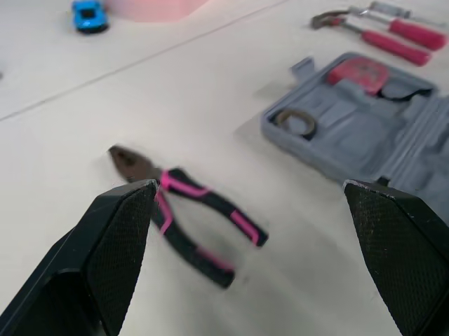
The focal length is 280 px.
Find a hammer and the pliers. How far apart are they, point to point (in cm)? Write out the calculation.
Hammer: pixel (331, 19), depth ≈ 45.2 cm
Pliers: pixel (133, 166), depth ≈ 23.2 cm
Difference across the image ≈ 35.1 cm
Depth difference = 45.2 − 23.2 = 22.0 cm
Distance = √(difference across the image² + depth difference²) = √(35.1² + 22.0²) = 41.4 cm
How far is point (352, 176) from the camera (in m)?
0.230
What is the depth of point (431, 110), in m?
0.291
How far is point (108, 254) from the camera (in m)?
0.064
